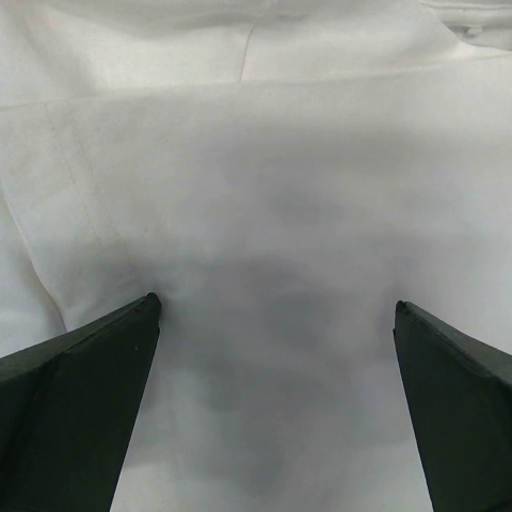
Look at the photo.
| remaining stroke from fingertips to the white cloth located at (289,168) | 2 inches. |
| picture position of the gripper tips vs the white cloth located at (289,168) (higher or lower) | Lower. |
